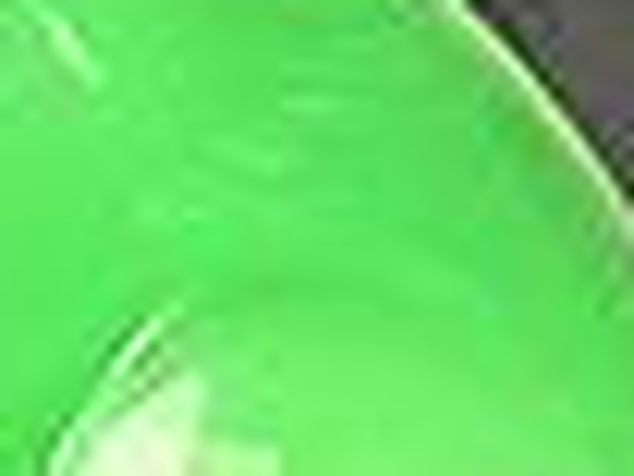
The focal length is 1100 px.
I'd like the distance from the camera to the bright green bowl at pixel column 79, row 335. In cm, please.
20.5
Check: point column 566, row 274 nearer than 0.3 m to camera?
yes
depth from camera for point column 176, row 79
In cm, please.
18.4
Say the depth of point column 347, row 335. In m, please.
0.185
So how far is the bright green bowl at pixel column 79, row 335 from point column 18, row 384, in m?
0.013
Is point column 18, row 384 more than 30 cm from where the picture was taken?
no
